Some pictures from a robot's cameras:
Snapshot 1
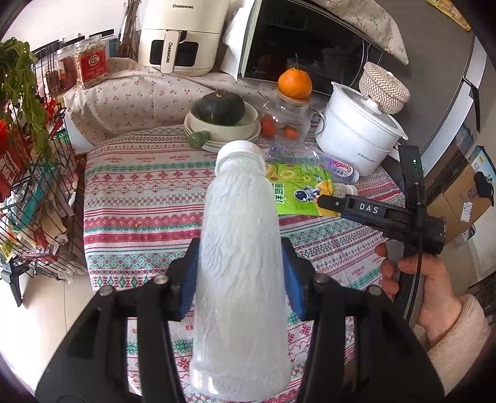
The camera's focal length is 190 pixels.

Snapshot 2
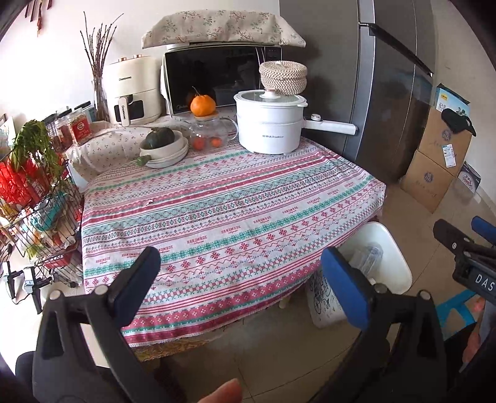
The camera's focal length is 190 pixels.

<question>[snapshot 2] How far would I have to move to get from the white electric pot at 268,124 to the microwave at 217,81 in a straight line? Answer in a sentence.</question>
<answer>Going straight from the white electric pot at 268,124 to the microwave at 217,81 covers 0.276 m.</answer>
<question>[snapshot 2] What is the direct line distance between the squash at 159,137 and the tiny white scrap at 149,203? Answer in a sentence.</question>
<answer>Going straight from the squash at 159,137 to the tiny white scrap at 149,203 covers 0.222 m.</answer>
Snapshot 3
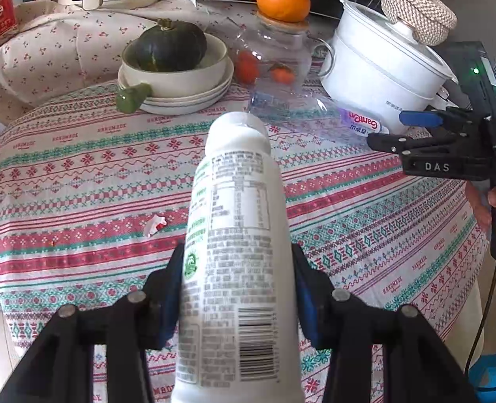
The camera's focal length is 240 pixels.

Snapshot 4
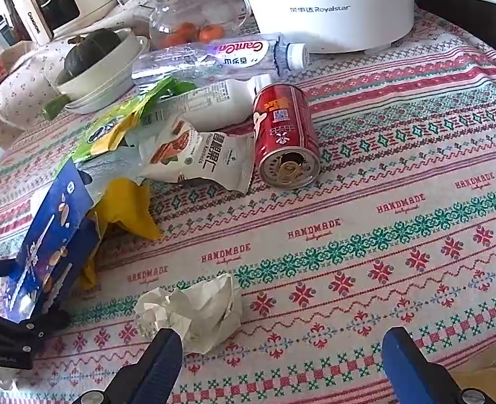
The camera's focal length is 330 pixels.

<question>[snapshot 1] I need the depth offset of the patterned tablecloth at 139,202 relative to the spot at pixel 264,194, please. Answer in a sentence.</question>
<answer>The patterned tablecloth at 139,202 is more remote from the camera than the spot at pixel 264,194 by 0.177 m.</answer>
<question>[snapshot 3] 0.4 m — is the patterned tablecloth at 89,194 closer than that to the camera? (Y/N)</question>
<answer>Y</answer>
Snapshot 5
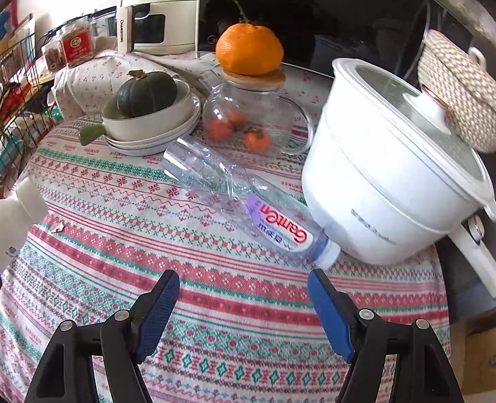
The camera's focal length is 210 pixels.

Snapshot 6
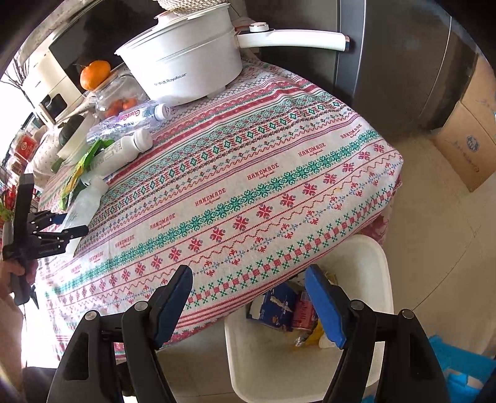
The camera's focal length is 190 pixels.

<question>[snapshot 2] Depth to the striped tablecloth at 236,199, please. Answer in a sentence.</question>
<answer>The camera sees the striped tablecloth at 236,199 at a depth of 0.454 m.</answer>
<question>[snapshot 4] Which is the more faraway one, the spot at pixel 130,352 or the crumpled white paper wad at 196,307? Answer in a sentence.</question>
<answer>Looking at the spot at pixel 130,352 and the crumpled white paper wad at 196,307, the one further back is the spot at pixel 130,352.</answer>
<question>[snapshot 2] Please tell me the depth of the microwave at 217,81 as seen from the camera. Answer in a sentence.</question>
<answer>Seen from the camera, the microwave at 217,81 lies at a depth of 0.597 m.</answer>
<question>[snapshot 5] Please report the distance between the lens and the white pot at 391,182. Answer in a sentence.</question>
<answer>Relative to the camera, the white pot at 391,182 sits at a depth of 0.143 m.</answer>
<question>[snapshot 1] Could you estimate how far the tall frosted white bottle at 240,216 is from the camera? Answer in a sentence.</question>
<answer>The distance from the camera to the tall frosted white bottle at 240,216 is 0.094 m.</answer>
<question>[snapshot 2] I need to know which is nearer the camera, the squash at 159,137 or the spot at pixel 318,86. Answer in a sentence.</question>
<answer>Of the squash at 159,137 and the spot at pixel 318,86, the camera is closer to the squash at 159,137.</answer>
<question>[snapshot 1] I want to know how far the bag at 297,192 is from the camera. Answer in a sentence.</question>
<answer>By my estimate, the bag at 297,192 is 0.288 m from the camera.</answer>
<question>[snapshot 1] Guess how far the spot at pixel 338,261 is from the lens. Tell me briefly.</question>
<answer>The spot at pixel 338,261 sits 0.290 m from the camera.</answer>
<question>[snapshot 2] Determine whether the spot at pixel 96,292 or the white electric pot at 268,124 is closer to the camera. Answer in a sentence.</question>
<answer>Checking the spot at pixel 96,292 against the white electric pot at 268,124, the one with less depth is the spot at pixel 96,292.</answer>
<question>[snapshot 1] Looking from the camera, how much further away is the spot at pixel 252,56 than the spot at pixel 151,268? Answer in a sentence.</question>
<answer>From the camera, the spot at pixel 252,56 is more distant than the spot at pixel 151,268 by 0.140 m.</answer>
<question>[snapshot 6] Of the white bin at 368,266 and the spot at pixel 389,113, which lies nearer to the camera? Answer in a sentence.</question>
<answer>Of the white bin at 368,266 and the spot at pixel 389,113, the lower depth value goes to the white bin at 368,266.</answer>
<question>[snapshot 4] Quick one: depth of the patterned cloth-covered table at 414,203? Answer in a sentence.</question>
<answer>Along the camera's viewing axis, the patterned cloth-covered table at 414,203 is 0.227 m out.</answer>
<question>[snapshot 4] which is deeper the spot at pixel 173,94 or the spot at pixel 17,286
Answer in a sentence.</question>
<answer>Of the spot at pixel 173,94 and the spot at pixel 17,286, the more remote from the camera is the spot at pixel 173,94.</answer>
